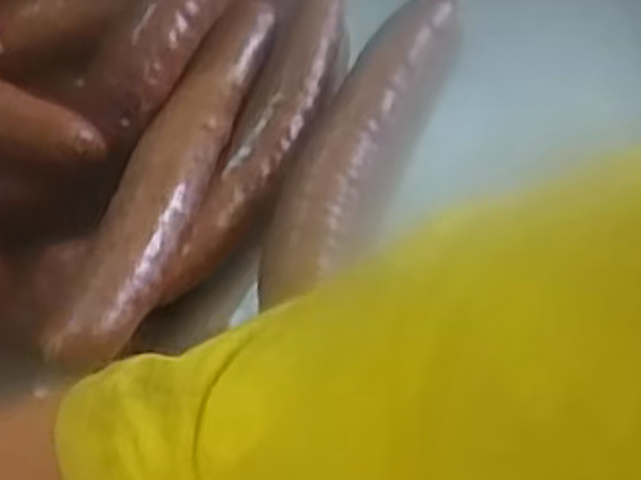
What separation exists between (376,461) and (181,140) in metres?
0.281

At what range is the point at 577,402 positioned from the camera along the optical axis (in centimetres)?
24.6

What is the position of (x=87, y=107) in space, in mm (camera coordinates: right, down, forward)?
(-112, -64, 521)

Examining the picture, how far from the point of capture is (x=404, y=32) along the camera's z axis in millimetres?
626

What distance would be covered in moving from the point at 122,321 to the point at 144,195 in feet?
0.222

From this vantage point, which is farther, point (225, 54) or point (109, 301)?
point (225, 54)

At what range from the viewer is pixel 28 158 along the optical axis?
504mm

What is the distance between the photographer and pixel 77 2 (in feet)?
1.901

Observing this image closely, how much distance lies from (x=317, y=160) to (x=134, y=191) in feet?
0.373

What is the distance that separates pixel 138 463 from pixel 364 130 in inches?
11.39

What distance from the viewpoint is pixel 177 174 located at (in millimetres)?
508

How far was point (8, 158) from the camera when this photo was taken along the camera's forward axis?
501 mm

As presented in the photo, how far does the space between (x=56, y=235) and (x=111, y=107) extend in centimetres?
6.8

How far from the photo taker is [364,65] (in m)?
0.603

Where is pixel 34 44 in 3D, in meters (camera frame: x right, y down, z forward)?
(-0.148, -0.102, 0.562)

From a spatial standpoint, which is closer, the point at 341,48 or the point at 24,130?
the point at 24,130

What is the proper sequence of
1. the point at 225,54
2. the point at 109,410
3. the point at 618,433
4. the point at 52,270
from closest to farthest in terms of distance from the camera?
the point at 618,433, the point at 109,410, the point at 52,270, the point at 225,54

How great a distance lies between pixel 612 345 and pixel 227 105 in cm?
35.9

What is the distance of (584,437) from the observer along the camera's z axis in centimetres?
24.7

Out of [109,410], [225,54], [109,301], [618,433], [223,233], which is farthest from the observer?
[225,54]

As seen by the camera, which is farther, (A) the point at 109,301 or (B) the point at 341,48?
(B) the point at 341,48

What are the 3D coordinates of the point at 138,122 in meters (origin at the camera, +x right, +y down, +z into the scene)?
(-0.089, -0.057, 0.534)

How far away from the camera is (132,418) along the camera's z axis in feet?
1.096
